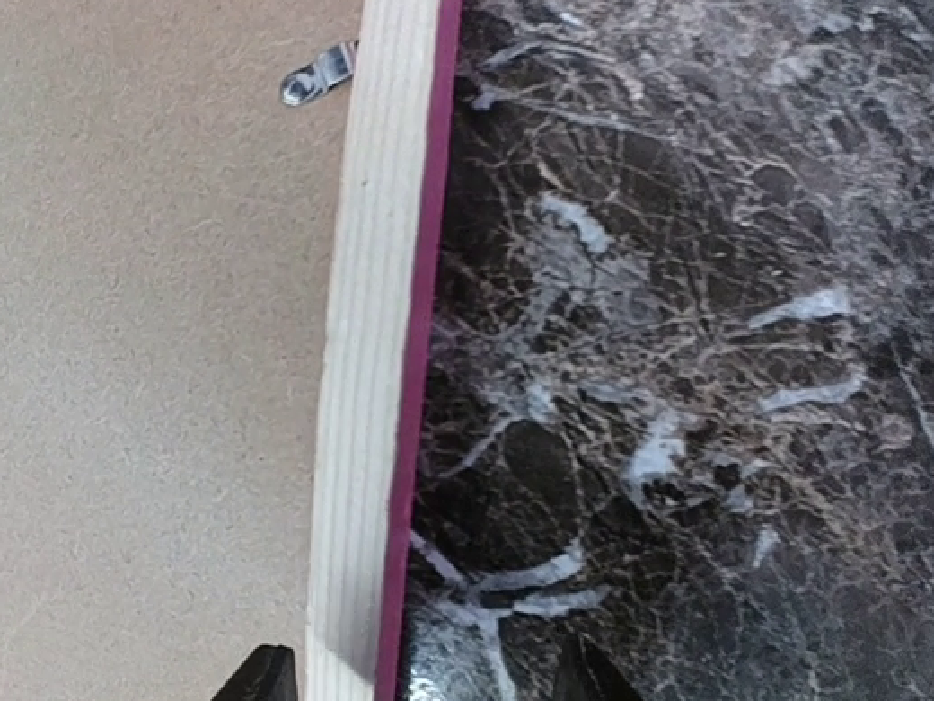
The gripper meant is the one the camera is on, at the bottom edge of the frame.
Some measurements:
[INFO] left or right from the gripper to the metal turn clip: left
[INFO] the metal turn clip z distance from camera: 111 millimetres
